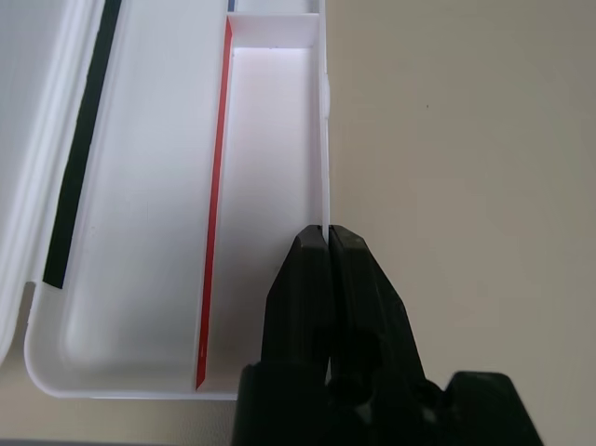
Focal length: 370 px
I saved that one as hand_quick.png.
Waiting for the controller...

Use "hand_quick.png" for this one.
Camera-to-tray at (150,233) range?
4.7 inches
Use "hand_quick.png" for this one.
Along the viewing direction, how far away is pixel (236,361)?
4.4 inches
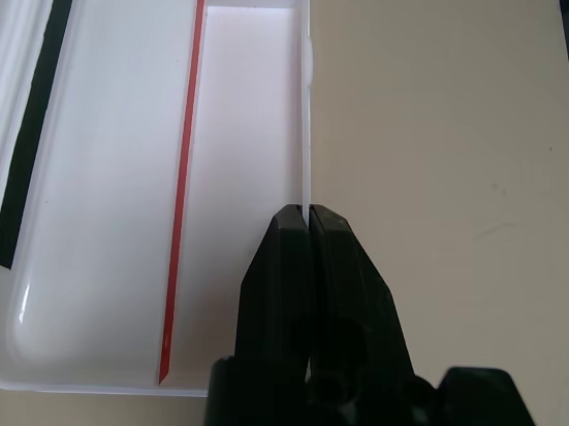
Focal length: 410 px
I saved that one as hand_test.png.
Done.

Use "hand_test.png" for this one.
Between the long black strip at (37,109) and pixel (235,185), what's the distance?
2.8 inches
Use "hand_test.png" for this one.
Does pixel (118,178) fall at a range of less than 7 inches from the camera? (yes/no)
yes
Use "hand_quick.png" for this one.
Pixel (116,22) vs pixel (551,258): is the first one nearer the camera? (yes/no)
no
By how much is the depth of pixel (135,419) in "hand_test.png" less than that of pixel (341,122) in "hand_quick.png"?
0.9 inches
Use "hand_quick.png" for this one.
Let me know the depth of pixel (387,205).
5.0 inches
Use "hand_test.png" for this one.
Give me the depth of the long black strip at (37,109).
5.2 inches
